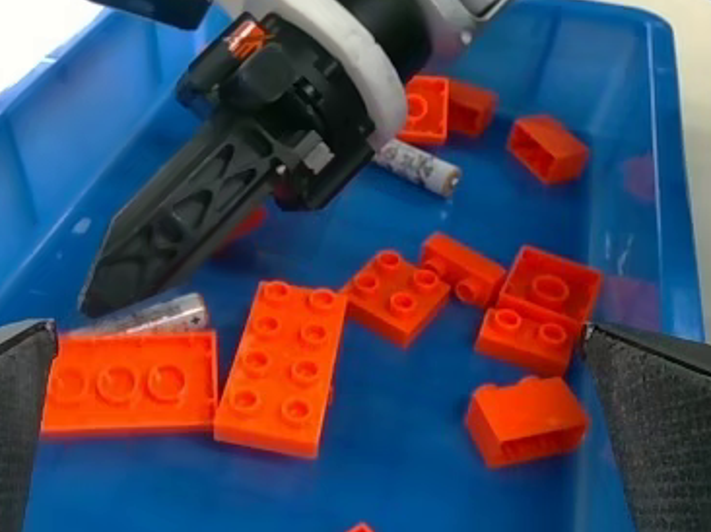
**Depth estimate for the battery seen at (144, 315), please. In cm, please.**
24.2

**Guess how far pixel (2, 193) is from the lens. In cm, please.**
25.0

**Please tell me whether pixel (237, 474) or pixel (521, 123) is farther from the camera.**
pixel (521, 123)

**I need to know which is nearer the camera, pixel (581, 325) or pixel (661, 445).**
pixel (661, 445)

**depth of pixel (589, 136) relative to pixel (496, 459), how much more
In cm, please.**
13.3

**How far apart, point to point, are the battery seen at (144, 315) and pixel (496, 459) (cm)?**
11.7

